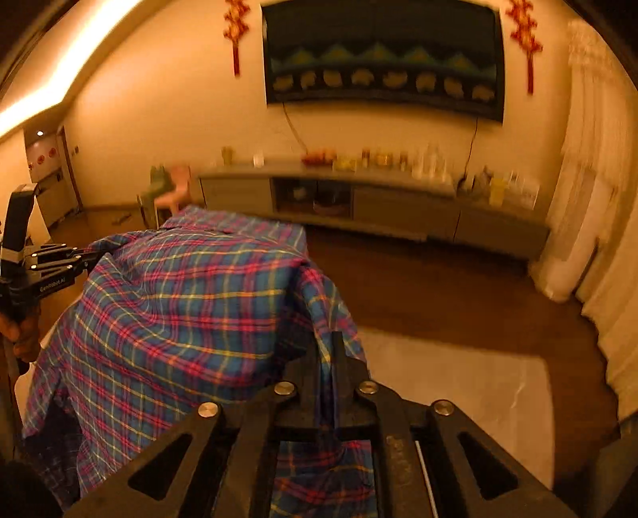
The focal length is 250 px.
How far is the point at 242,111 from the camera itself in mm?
1453

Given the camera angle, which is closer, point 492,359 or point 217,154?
point 492,359

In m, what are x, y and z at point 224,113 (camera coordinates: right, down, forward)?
(-0.720, -1.210, 1.492)

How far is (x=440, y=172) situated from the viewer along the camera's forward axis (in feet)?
4.027

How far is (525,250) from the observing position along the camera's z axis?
42.95 inches

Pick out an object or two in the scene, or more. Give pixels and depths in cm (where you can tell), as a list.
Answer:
- wooden floor (439,287)
- pink chair (179,189)
- dark wall screen (382,59)
- long low cabinet (379,203)
- pale rug (458,390): 34.9 cm

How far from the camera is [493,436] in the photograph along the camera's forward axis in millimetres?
262

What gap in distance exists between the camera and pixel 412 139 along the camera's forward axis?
126.1cm

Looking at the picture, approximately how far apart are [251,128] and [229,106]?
273mm

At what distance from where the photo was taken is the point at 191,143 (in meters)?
1.726

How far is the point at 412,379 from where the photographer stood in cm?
38.3

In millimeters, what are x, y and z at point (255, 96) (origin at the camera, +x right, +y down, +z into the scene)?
(-448, -1233, 1361)

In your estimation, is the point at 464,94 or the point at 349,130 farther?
the point at 349,130

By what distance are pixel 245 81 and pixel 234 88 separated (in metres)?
0.106

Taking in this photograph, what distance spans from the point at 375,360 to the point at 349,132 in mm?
1396

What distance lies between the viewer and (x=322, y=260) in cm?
147.7

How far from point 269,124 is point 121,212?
2861 millimetres

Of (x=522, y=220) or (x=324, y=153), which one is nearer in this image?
(x=522, y=220)
